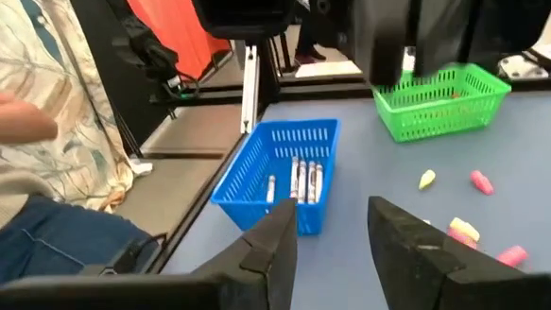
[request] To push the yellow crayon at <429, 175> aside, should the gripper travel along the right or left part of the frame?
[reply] right
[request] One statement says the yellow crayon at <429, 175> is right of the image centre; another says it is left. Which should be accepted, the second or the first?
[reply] the first
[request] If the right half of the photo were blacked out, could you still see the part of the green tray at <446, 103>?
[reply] no
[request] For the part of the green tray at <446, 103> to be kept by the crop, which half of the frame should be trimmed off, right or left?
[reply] left
